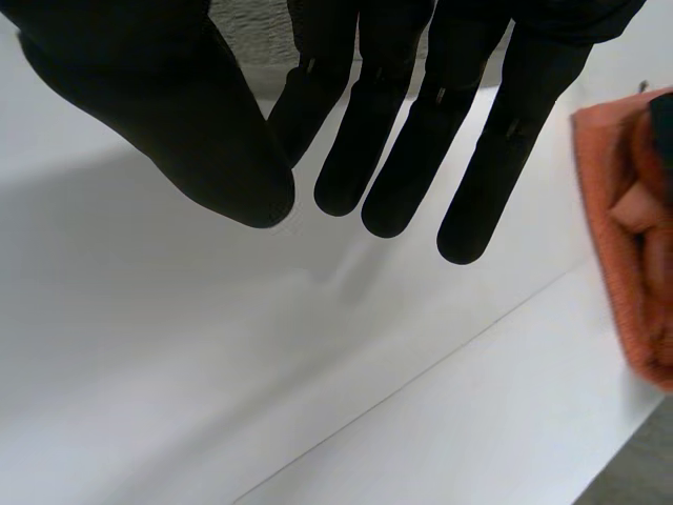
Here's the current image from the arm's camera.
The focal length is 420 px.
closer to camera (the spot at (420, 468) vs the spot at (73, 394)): The spot at (73, 394).
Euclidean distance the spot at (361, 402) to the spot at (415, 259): 8.0 cm.
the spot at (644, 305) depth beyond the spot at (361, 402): 7.6 cm.
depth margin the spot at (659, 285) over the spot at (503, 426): 3.6 cm.
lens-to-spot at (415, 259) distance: 22.6 cm.
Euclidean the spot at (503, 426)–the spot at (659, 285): 14.6 cm.
